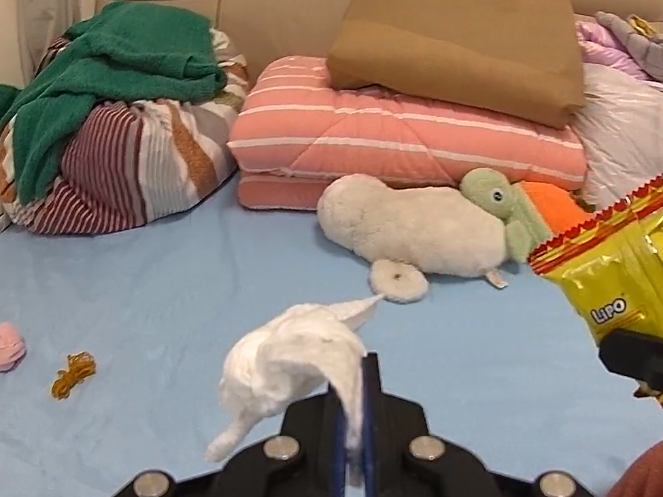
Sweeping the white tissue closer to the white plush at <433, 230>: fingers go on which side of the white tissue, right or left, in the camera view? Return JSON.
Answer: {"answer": "left"}
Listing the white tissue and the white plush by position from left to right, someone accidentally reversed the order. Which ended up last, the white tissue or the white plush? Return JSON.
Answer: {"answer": "the white tissue"}
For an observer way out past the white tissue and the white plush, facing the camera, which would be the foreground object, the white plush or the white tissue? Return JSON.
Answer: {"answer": "the white plush"}
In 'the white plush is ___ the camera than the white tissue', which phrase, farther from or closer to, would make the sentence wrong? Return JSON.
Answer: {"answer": "closer to"}
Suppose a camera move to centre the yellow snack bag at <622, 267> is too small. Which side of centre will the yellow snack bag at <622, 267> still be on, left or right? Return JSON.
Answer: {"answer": "right"}
